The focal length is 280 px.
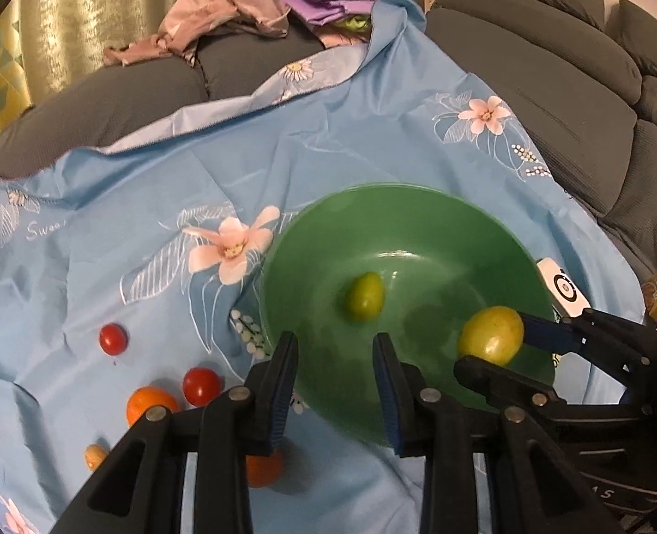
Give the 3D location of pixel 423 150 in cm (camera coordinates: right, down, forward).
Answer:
(16.4, -20.3, 44.5)

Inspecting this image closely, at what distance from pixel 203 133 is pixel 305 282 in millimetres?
384

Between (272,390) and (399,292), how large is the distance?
0.629 feet

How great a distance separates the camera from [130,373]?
197 millimetres

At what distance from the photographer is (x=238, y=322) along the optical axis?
0.655 ft

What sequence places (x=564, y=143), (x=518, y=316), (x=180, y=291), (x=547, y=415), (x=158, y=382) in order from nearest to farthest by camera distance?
(x=547, y=415) → (x=518, y=316) → (x=158, y=382) → (x=180, y=291) → (x=564, y=143)

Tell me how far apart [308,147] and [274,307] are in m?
0.306

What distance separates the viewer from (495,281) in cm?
21.9

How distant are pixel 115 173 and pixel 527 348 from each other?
577 mm

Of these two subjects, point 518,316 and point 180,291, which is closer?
point 518,316

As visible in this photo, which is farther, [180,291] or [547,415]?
[180,291]

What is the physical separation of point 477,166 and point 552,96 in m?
0.337

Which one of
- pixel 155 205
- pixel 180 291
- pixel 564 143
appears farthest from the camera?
pixel 564 143

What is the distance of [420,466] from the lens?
15.9 cm

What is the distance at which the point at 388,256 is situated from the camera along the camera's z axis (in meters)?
0.268

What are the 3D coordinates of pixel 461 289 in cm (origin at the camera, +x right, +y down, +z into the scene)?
(12.5, 2.1, 24.6)

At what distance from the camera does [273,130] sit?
0.432 m

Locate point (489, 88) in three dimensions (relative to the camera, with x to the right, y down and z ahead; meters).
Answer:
(0.352, -0.400, 0.462)

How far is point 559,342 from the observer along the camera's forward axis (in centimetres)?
11.8

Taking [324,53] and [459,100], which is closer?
[324,53]

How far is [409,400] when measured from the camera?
0.252ft

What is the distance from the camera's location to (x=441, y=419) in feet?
0.213

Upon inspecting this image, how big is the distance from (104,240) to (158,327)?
0.565ft
